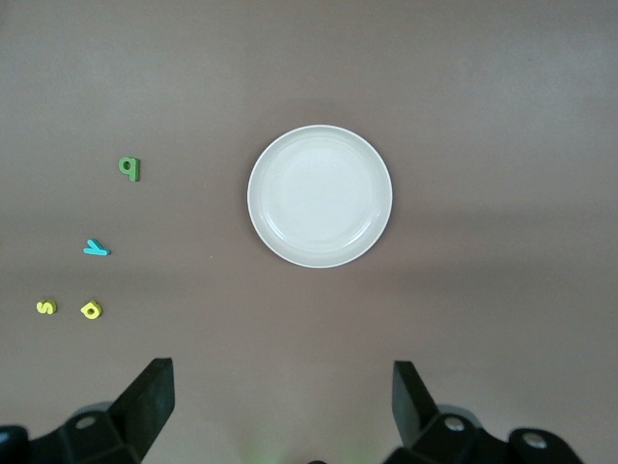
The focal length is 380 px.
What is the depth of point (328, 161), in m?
0.52
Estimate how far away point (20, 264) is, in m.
0.57
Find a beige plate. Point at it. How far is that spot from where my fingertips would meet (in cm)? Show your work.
Where the fingertips would meet: pixel (286, 369), depth ≈ 16.4 cm
Beige plate: pixel (320, 196), depth ≈ 53.1 cm
Forward = object depth − fingertip depth = 53.1 − 16.4 = 36.7 cm
Right of the fingertips ≈ 2.3 cm
Down from the fingertips ≈ -11.2 cm
Total distance = √(forward² + right² + down²) = √(36.7² + 2.3² + (-11.2)²) = 38.4 cm
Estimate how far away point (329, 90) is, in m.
0.50
